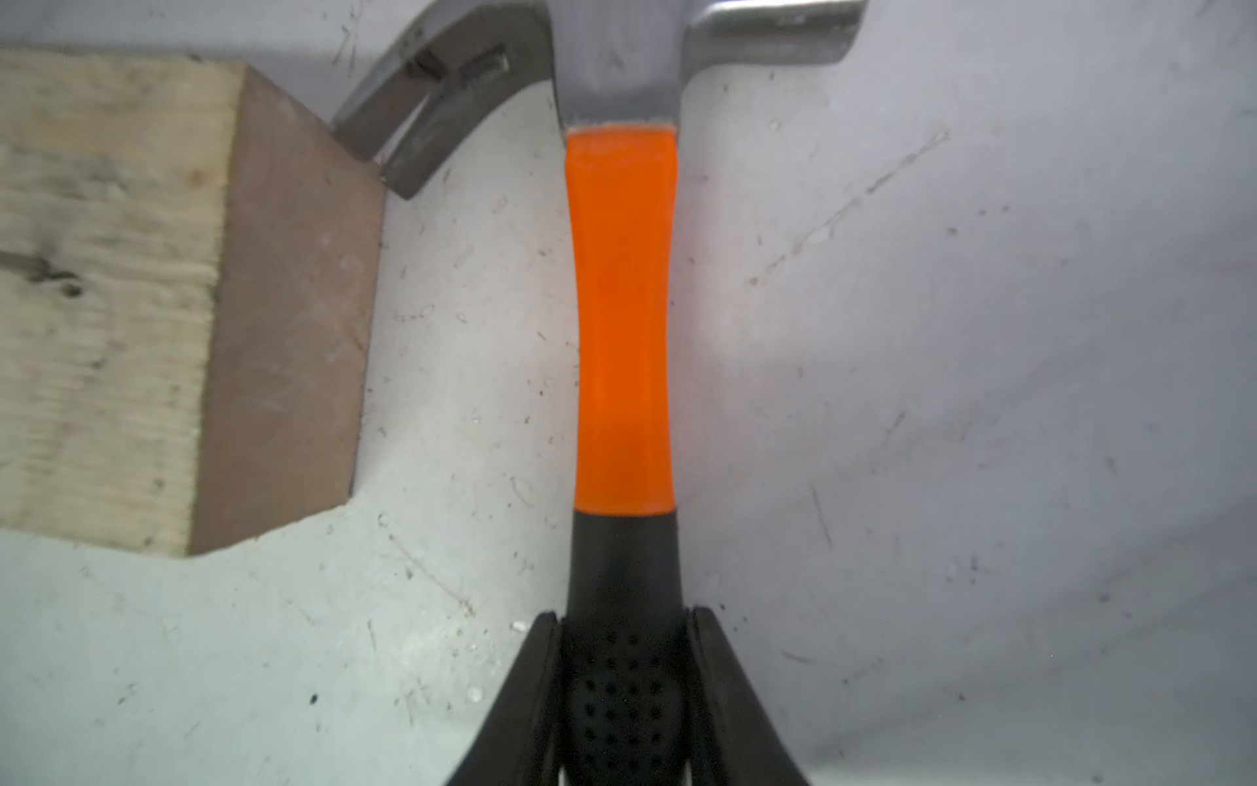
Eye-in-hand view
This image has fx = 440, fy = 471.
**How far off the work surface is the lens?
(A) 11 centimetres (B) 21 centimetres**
A

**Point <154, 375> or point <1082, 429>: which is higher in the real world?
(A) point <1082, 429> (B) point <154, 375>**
B

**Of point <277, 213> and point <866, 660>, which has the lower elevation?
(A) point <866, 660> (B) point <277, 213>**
A

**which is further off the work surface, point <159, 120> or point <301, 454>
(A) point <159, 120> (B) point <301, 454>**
A

